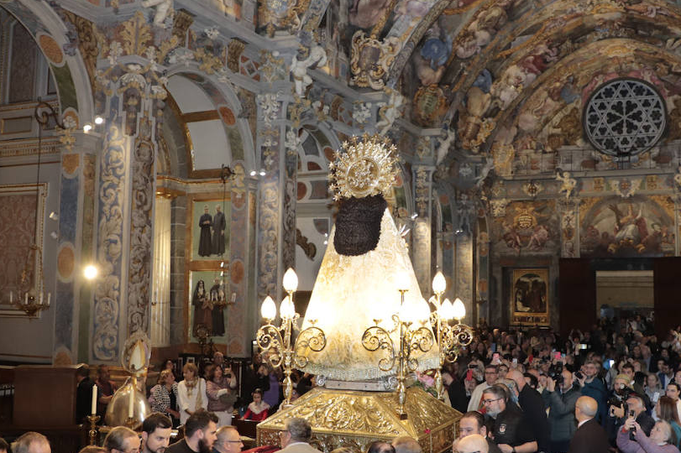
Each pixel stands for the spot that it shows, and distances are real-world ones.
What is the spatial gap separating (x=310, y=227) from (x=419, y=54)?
5.40 meters

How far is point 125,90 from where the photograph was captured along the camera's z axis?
10510mm

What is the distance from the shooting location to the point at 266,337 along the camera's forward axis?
637cm

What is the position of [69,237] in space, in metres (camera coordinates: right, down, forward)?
(-3.67, 0.15, 10.64)

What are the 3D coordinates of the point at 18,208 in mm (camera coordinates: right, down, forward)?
(-5194, -295, 12712)

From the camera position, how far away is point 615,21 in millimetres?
22187

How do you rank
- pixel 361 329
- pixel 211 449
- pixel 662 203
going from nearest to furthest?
pixel 211 449 → pixel 361 329 → pixel 662 203

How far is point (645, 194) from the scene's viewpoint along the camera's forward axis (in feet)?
82.2

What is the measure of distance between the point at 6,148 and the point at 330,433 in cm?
949

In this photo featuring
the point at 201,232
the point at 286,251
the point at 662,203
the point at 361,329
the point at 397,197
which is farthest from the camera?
the point at 662,203

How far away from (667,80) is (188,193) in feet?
55.2

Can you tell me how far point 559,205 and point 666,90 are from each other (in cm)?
521

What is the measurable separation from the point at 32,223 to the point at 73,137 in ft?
8.41

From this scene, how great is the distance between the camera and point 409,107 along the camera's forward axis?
19787 mm

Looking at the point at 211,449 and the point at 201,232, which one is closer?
the point at 211,449

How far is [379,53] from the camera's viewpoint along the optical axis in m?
16.7

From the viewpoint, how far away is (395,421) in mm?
5858

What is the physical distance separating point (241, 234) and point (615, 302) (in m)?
16.8

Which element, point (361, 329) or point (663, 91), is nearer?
point (361, 329)

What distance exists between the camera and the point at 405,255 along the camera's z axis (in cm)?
669

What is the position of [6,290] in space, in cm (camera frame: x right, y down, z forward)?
(-536, 103, 1268)

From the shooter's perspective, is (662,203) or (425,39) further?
(662,203)

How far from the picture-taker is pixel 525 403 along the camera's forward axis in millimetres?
7017
